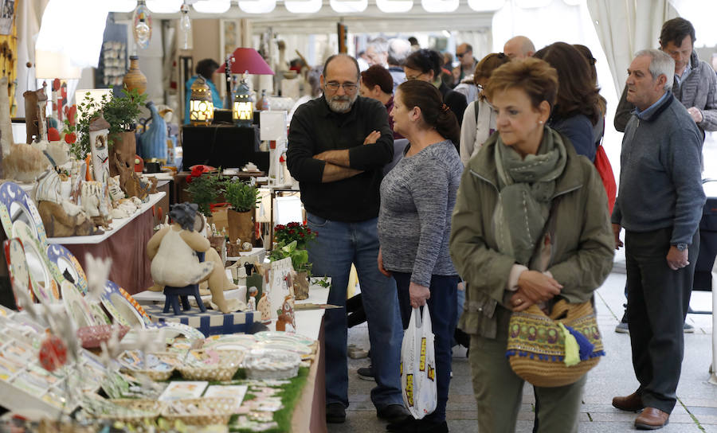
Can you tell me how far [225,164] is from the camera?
692 cm

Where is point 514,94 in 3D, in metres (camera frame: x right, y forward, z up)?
(0.42, 2.29, 0.33)

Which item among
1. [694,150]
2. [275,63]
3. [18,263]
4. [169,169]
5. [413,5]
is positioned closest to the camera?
[18,263]

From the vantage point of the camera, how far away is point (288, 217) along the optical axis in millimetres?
4453

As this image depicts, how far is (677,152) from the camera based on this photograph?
3.51 meters

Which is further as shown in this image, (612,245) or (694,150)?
(694,150)

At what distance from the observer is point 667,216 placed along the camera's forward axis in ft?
11.8

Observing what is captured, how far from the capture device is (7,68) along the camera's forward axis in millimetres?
7676

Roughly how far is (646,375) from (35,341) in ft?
9.30

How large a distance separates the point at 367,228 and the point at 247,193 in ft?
2.54

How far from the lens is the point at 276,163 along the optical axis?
6281mm

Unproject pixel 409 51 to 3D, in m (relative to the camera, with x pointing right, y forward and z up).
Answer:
(0.50, 8.36, 1.63)

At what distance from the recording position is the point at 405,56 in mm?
8227

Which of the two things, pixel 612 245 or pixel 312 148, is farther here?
pixel 312 148

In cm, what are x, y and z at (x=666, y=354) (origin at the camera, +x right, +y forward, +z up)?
(135, 371, -60)

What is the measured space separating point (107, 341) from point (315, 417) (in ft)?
3.05

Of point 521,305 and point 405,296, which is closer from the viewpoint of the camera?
point 521,305

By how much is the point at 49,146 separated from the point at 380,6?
7346mm

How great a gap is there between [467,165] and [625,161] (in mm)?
1566

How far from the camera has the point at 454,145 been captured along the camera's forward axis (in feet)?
11.8

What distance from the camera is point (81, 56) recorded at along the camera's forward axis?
820 cm

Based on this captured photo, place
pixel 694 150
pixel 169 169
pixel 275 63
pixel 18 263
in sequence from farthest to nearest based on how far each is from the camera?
pixel 275 63, pixel 169 169, pixel 694 150, pixel 18 263

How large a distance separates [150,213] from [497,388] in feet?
7.01
